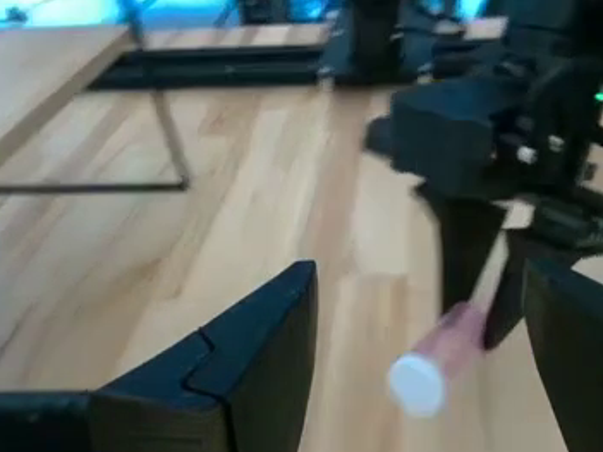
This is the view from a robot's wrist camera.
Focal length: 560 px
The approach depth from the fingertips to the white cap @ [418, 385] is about 129 mm.
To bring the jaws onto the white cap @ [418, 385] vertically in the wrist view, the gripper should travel 131 mm down.
